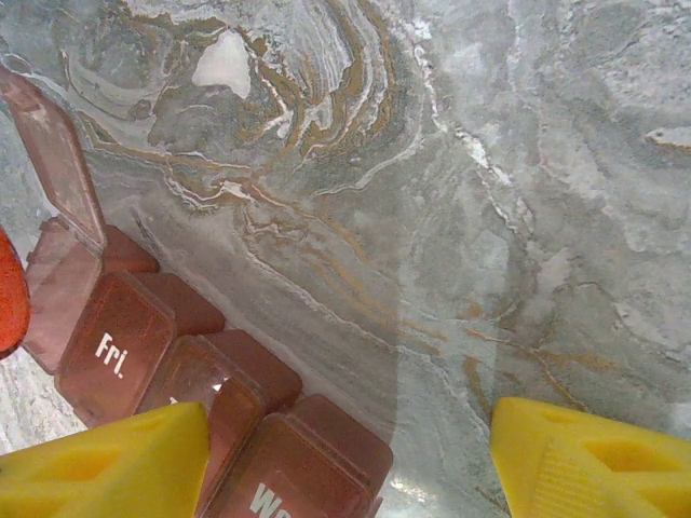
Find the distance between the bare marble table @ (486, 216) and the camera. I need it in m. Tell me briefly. The bare marble table @ (486, 216) is at a depth of 0.096 meters.
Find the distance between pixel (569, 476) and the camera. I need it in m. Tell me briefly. Pixel (569, 476) is at a depth of 0.064 meters.
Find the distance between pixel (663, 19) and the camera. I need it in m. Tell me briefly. Pixel (663, 19) is at a depth of 0.085 meters.
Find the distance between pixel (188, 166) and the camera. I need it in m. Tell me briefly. Pixel (188, 166) is at a depth of 0.127 meters.
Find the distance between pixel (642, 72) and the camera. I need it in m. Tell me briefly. Pixel (642, 72) is at a depth of 0.086 meters.
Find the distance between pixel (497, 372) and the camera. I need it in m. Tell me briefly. Pixel (497, 372) is at a depth of 0.095 meters.
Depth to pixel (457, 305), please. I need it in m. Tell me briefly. From the lens, pixel (457, 305) is about 0.098 meters away.
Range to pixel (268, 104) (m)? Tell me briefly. From the lens, pixel (268, 104) is about 0.117 meters away.
